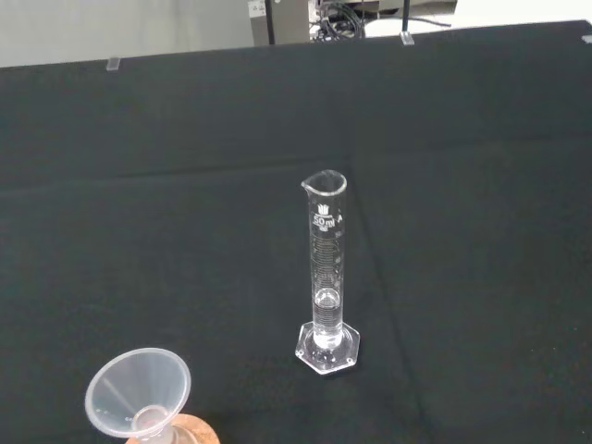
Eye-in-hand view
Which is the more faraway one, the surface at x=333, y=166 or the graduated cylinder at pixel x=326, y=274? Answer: The surface at x=333, y=166 is the more distant one.
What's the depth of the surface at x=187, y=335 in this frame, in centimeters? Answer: Its depth is about 54 cm.
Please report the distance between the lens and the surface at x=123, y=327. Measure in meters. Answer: Approximately 0.55 m.
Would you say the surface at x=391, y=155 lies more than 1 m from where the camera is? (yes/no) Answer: no
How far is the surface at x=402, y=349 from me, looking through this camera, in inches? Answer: Looks like 21 in.
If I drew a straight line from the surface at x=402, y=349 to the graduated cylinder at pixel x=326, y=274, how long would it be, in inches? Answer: Roughly 5 in in a straight line.
